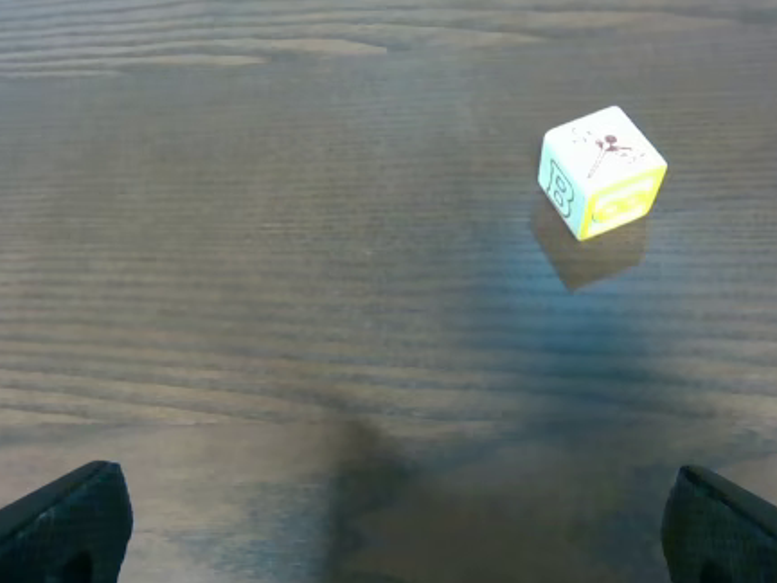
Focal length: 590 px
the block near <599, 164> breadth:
3.8 centimetres.
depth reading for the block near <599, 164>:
19.5 centimetres.
